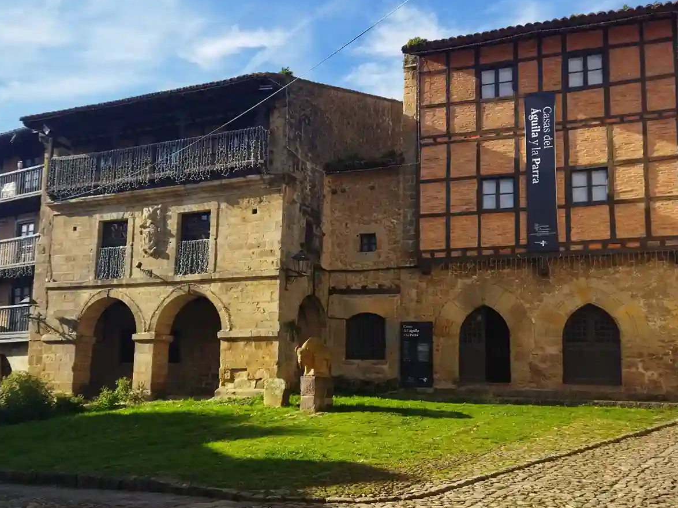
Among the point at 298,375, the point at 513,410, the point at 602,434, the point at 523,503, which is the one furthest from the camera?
the point at 298,375

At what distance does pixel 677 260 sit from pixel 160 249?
14587mm

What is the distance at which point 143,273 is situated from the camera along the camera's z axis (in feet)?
76.0

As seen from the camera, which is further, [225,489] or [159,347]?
[159,347]

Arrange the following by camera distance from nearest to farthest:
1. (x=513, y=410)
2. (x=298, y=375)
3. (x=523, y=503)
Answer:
(x=523, y=503), (x=513, y=410), (x=298, y=375)

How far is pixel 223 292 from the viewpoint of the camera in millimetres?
21889

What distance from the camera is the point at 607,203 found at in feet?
71.1

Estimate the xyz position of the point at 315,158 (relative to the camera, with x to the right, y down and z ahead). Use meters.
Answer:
(-0.78, -3.06, 24.41)

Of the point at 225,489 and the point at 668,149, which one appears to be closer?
the point at 225,489

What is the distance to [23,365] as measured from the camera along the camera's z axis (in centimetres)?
2547

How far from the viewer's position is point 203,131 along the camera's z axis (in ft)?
79.3

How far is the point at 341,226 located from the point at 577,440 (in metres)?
12.3

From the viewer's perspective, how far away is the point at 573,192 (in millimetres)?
22078

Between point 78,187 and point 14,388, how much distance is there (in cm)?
717

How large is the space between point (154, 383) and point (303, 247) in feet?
19.8

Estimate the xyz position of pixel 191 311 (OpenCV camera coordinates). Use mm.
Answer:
(-4840, 1877, 24606)

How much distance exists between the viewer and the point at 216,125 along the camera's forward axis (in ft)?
78.6

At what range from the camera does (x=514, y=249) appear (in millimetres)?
22363

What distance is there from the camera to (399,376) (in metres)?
23.1

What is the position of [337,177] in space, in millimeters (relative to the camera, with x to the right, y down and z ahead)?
(-64, -2504, 25035)

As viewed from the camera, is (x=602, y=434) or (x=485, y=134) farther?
(x=485, y=134)

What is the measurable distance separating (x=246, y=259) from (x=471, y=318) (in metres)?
6.92

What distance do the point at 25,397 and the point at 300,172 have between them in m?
10.4
